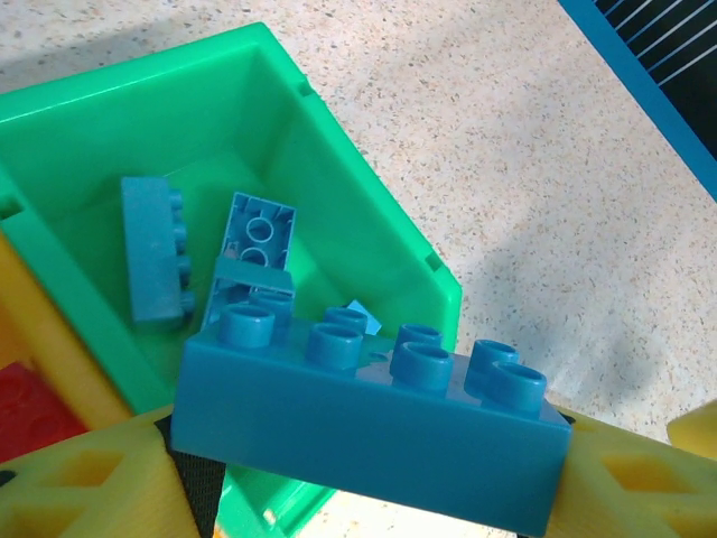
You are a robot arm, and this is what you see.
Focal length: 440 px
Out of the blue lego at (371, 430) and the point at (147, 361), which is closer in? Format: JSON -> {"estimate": "blue lego at (371, 430)"}
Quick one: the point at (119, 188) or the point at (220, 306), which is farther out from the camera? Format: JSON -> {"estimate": "point at (119, 188)"}
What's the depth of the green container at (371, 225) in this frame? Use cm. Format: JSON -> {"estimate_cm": 18.6}
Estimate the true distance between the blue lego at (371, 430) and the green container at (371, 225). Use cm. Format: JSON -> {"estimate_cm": 12.5}
